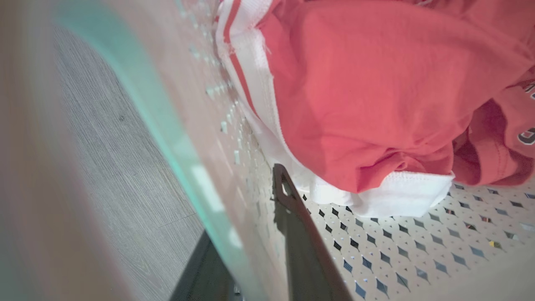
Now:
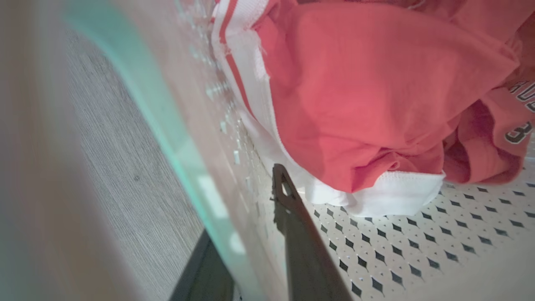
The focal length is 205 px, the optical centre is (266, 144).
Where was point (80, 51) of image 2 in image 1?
out of view
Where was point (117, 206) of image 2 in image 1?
[104, 146]
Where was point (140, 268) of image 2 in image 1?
[129, 209]
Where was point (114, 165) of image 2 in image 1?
[99, 105]
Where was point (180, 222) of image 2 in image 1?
[165, 163]
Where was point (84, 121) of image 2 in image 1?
[70, 60]
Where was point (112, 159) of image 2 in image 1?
[97, 99]
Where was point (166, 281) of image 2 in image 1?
[153, 222]
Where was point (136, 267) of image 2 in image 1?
[125, 208]
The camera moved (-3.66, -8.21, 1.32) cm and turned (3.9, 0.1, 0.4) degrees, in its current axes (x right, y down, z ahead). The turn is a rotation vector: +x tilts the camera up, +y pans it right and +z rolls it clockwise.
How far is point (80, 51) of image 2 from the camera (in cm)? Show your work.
Match in image 1: out of view, so can't triangulate
Depth by eye ≈ 31.5 cm
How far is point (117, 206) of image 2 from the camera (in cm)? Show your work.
Match in image 1: (104, 146)
Lens distortion: small
Corrected for the turn = (104, 146) rotated by (-3.9, -0.1, -0.4) degrees = (103, 161)
Disparity in y = 161 - 206 = -45 px
Pixels from centre = 161 - 144 = 17 px
Depth = (focal length * move down - pixels from centre * move ahead) / disparity = (205 * (-8.21) - 17 * 1.32) / (-45) = (-1683.05 - 22.44) / (-45) = -1705.49 / (-45) = 37.9 cm
